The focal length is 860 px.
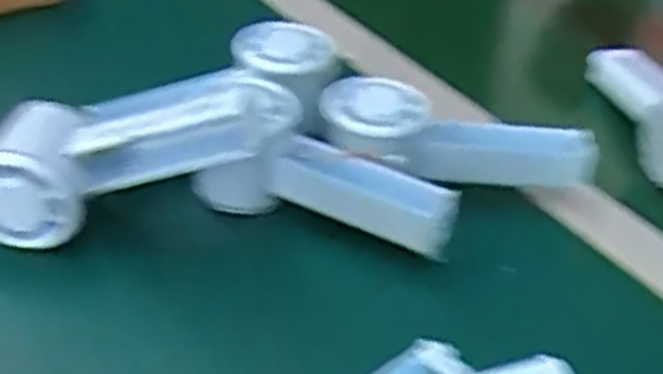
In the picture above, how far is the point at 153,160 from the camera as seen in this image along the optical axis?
0.45m

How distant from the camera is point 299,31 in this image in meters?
0.54

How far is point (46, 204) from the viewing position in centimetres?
44.3

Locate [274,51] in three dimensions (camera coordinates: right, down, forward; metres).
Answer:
(-0.036, -0.085, 0.540)

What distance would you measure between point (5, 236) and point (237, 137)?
0.428 feet

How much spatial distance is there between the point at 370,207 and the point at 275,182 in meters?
0.05

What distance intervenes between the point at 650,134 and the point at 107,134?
1.064 ft

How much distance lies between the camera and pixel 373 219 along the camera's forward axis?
466mm

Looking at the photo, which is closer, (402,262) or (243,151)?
(243,151)

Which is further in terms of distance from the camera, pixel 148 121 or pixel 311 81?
pixel 311 81

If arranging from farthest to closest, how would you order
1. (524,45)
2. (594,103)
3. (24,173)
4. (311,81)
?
(524,45), (594,103), (311,81), (24,173)

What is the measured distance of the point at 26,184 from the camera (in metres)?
0.43

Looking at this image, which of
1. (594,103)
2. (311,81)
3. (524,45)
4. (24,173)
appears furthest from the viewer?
(524,45)

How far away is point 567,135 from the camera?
49.2 cm

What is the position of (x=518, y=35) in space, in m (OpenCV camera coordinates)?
(0.502, -0.407, 2.285)

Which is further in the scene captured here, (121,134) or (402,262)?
(402,262)

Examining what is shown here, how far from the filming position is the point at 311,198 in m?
0.48

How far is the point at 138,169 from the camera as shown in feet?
1.47

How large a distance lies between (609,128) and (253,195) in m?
0.33

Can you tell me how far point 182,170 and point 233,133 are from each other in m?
0.04

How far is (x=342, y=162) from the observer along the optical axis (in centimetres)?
47.1

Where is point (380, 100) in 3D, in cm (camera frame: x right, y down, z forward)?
(2.7, -4.9, 48.6)

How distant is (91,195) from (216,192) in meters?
0.07
